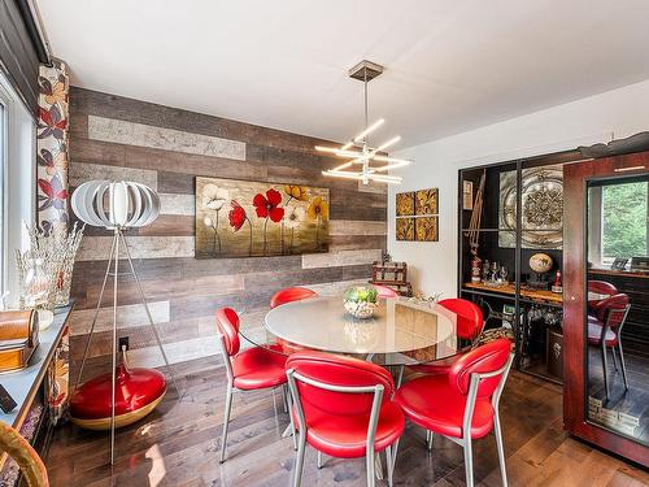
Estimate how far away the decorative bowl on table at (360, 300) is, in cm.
211.7
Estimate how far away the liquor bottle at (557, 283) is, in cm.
301.2
